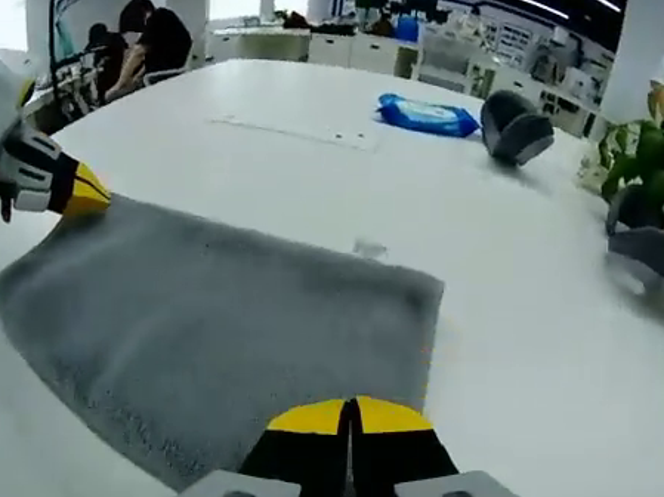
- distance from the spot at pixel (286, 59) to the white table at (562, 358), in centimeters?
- 353.5 cm
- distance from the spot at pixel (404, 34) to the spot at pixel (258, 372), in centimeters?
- 356.4 cm
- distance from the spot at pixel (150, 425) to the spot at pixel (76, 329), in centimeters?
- 9.2 cm
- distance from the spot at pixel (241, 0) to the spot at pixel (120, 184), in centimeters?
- 584.6 cm
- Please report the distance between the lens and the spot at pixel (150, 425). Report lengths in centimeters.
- 12.4 cm
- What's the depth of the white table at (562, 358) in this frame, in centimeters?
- 18.1 cm
